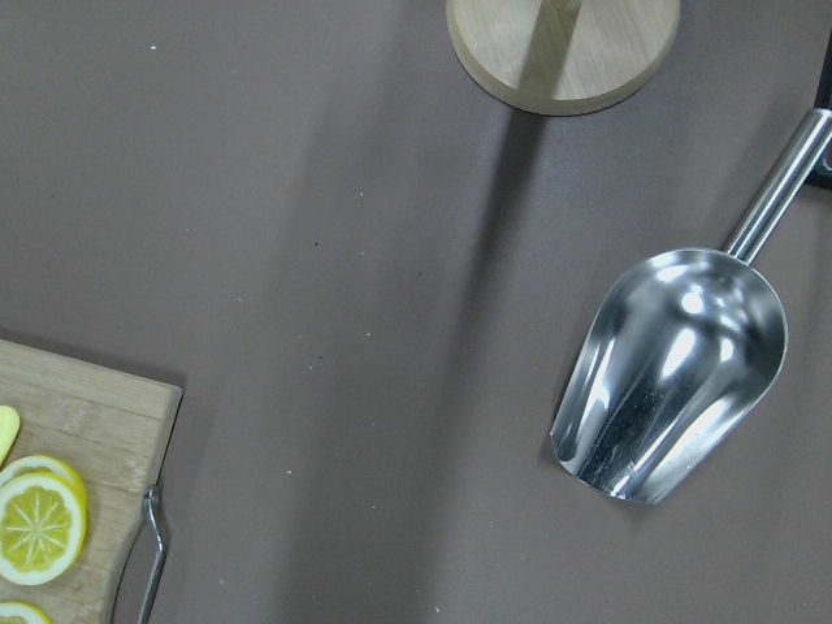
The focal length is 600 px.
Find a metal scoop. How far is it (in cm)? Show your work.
Location: (683, 350)
Edges: (660, 254), (781, 367)
Apparent span = √((781 − 660)² + (367 − 254)²) = 166 px
Physical span ≈ 8.6 cm
Distance from the camera = focal length × physical span / apparent span = 600 × 8.6 / 166 = 31.1 cm
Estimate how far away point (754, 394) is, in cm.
32.2
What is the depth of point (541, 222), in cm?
38.0
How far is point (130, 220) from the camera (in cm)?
39.8
